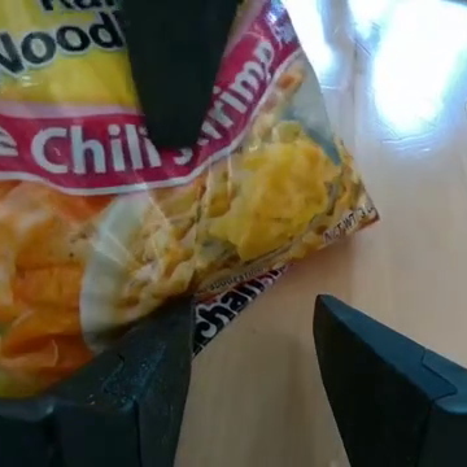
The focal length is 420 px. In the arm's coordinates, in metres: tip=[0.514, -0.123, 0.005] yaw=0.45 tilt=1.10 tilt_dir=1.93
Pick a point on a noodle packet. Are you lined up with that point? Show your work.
Noodle packet: at (92, 195)
Spot straight below the gripper: (244, 325)
Error right in the picture ≈ -0.040 m
Error up in the picture ≈ 0.003 m
Picture right, in the arm's axes = (cos(yaw), sin(yaw)) = (cos(0.45), sin(0.45)) = (0.900, 0.435)
Picture up, in the arm's axes = (-sin(yaw), cos(yaw)) = (-0.435, 0.900)
Move = error right * picture right + error up * picture up = -0.040 * (0.900, 0.435) + 0.003 * (-0.435, 0.900) = (-0.037, -0.015) m
Goal = tip + move = (0.514, -0.123) + (-0.037, -0.015) = (0.477, -0.138) m
Length of the move = sqrt((-0.037)^2 + (-0.015)^2) = 0.040 m
Lined up (within 0.02 m)? 0.040 >= 0.02, so no
